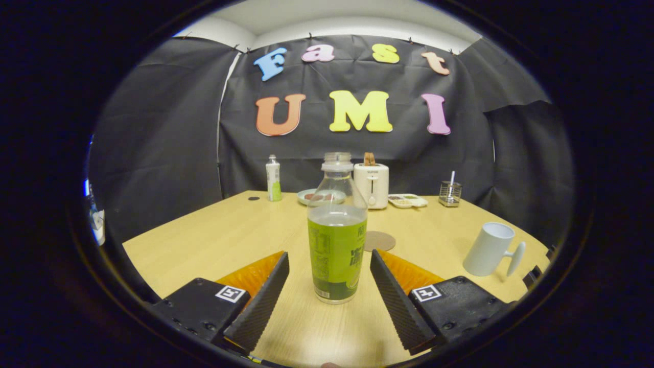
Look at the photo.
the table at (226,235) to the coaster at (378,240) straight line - 13.8 inches
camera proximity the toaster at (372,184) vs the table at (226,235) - the table
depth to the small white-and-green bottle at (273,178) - 24.9 inches
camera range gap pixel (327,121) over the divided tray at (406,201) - 9.0 inches
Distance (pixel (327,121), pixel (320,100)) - 6.4 inches
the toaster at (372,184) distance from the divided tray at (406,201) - 7.1 inches
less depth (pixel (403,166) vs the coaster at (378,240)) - the coaster at (378,240)
